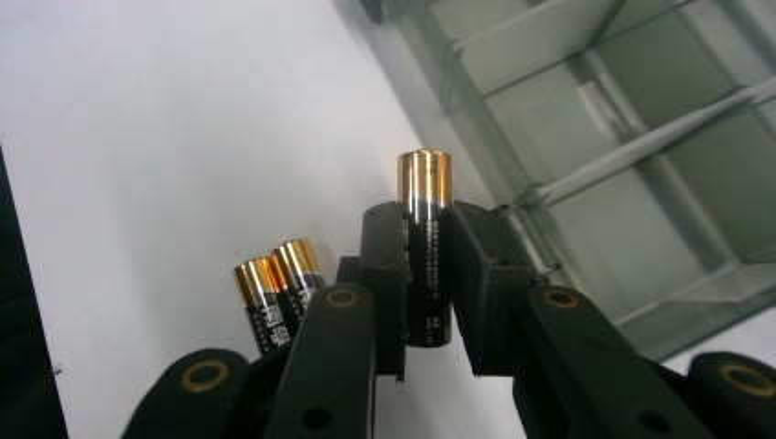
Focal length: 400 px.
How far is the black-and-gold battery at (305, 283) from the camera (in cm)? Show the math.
Physical span ~ 1.4 cm
Opposite edges: (282, 290), (323, 279)
Span in the image = sqrt((323 - 282)**2 + (290 - 279)**2) = 42 px
Depth = focal length * physical span / span in the image = 400 * 1.4 / 42 = 13.3 cm
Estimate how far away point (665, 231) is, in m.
0.139
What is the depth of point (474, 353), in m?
0.076
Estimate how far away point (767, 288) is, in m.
0.102
